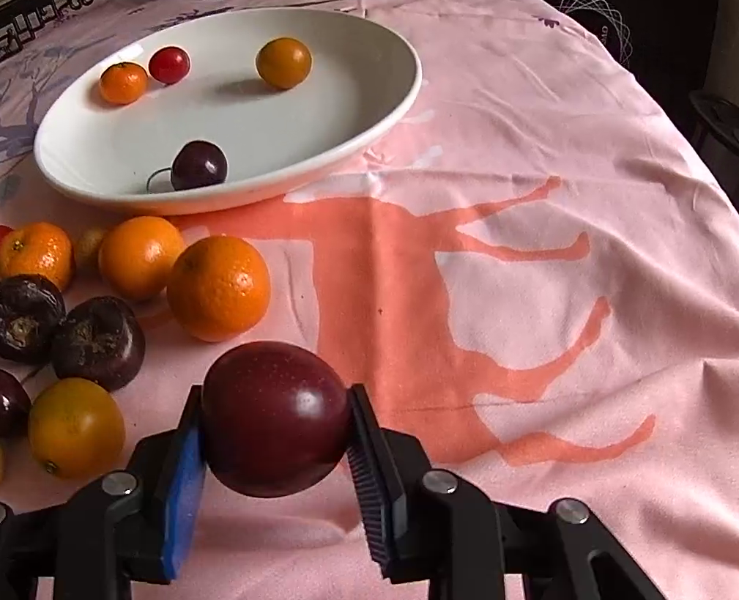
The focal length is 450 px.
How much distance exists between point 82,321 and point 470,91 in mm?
279

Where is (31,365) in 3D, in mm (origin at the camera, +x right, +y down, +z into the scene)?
(-149, 32, 160)

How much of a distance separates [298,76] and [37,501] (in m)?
0.28

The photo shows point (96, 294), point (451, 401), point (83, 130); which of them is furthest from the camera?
point (83, 130)

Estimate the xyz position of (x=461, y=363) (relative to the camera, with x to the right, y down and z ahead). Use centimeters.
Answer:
(3.6, 2.4, 17.0)

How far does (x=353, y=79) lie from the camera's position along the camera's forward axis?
0.29 meters

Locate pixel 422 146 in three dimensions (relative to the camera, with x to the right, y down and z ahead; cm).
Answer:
(3.3, -8.7, 24.9)

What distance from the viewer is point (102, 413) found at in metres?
0.13

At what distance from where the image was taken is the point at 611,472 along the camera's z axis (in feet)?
0.45

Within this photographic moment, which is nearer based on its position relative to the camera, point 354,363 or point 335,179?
point 354,363

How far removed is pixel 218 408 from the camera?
9.9cm

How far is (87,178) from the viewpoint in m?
0.22

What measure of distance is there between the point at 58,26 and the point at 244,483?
750 millimetres

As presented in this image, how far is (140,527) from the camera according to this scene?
0.06 meters

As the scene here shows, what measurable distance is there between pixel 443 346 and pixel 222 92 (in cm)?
23.8

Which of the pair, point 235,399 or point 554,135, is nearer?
point 235,399

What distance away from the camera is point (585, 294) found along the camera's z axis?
187 mm

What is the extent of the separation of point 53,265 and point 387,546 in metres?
0.19

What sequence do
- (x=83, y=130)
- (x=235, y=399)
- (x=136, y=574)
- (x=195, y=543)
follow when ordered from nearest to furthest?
1. (x=136, y=574)
2. (x=235, y=399)
3. (x=195, y=543)
4. (x=83, y=130)

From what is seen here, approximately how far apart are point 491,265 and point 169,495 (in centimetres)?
16.5

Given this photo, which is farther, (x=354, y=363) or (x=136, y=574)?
(x=354, y=363)

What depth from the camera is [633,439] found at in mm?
140

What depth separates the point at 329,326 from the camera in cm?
18.1
